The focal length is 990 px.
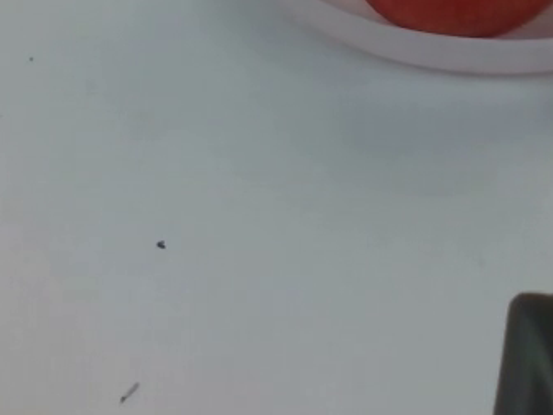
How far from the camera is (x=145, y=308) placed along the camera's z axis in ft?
0.912

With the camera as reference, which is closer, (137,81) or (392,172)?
(392,172)

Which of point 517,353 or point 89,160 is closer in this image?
point 517,353

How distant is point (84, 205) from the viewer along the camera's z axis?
30.8 cm

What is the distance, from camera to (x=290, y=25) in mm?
372

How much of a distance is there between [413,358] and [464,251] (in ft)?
0.136

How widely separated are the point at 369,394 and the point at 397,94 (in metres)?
0.121

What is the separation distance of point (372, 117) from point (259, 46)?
5.7cm

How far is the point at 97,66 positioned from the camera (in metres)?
0.357

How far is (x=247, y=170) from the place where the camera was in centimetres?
31.7

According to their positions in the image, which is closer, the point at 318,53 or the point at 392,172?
the point at 392,172

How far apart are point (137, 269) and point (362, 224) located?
6.8 centimetres

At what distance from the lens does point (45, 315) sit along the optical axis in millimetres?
277

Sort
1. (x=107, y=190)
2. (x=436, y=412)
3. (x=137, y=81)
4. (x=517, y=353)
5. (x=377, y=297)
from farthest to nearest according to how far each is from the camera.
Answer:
(x=137, y=81), (x=107, y=190), (x=377, y=297), (x=436, y=412), (x=517, y=353)

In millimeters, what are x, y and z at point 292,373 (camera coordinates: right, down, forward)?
(4, 43, 262)

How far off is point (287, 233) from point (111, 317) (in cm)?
5.8

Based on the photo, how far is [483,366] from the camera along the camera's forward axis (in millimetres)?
263

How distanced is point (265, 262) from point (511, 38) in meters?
0.133

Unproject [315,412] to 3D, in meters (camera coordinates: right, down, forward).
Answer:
(0.009, 0.051, 0.254)

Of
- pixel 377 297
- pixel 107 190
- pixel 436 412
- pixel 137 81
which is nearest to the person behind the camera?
pixel 436 412

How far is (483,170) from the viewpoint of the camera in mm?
314

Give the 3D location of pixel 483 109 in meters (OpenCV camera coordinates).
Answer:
(0.068, -0.033, 0.334)

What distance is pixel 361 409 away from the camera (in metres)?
0.254
